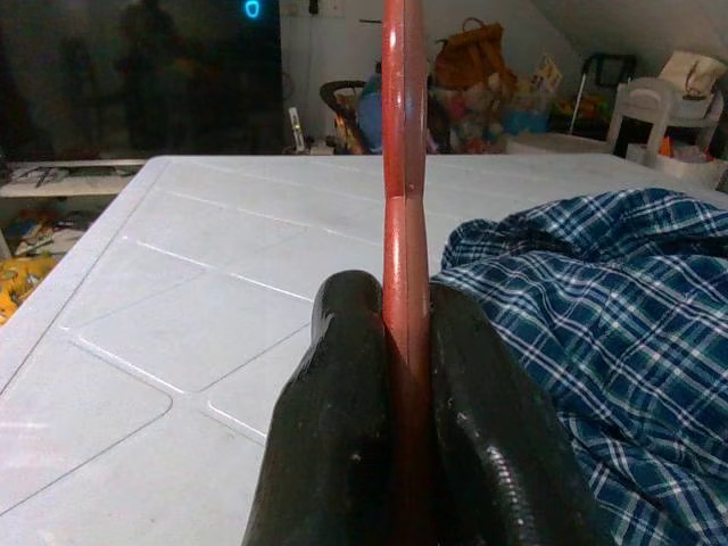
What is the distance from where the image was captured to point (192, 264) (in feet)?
1.247

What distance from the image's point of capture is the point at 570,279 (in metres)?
0.238

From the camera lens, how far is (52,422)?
0.224m

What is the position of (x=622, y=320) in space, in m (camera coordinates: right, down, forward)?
(0.116, 0.022, 0.209)

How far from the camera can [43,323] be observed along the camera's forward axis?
297 mm

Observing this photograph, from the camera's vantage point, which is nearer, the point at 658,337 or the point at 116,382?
the point at 658,337

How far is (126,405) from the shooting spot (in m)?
0.236

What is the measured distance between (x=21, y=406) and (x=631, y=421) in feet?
0.937

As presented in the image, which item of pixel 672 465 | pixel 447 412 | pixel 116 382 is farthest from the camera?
pixel 116 382

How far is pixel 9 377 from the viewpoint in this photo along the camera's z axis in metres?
0.251

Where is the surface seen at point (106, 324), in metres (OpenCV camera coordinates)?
(-0.170, 0.034, 0.299)

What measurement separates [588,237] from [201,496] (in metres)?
0.230

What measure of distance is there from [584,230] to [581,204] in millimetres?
15

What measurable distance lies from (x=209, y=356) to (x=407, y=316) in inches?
8.86

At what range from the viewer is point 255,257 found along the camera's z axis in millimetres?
396

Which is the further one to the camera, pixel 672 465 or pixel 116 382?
pixel 116 382

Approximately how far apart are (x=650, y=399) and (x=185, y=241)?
37.3 centimetres

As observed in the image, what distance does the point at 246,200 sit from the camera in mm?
529

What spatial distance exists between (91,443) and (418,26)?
0.224m

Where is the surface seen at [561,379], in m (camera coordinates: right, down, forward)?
(0.080, 0.044, 0.191)

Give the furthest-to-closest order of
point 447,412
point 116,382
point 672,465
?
1. point 116,382
2. point 672,465
3. point 447,412

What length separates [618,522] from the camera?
0.171 meters

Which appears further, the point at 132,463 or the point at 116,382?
the point at 116,382
